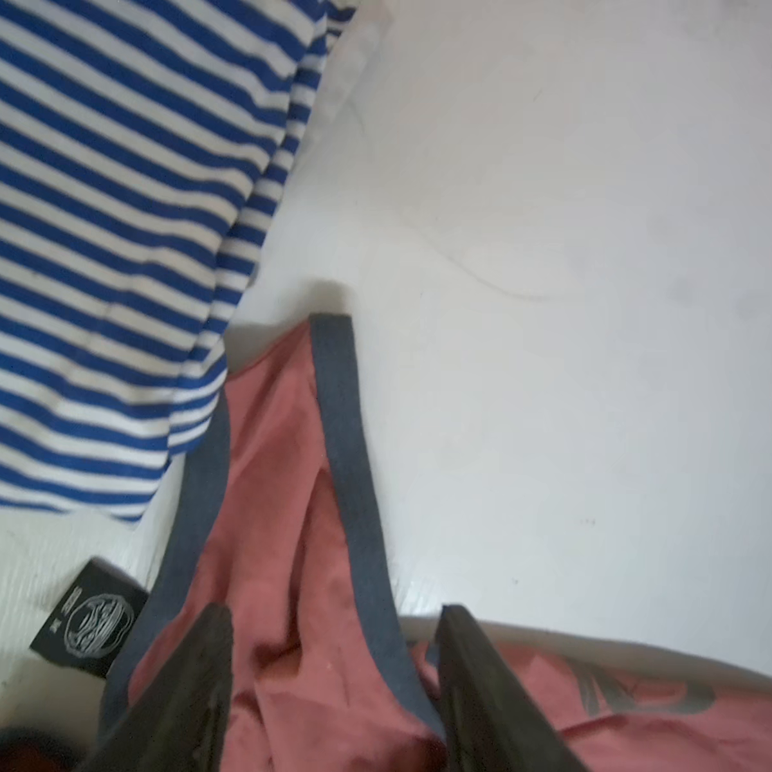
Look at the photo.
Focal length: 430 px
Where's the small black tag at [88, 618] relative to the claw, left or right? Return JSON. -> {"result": "left"}
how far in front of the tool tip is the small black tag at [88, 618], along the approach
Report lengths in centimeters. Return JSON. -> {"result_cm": 6.6}
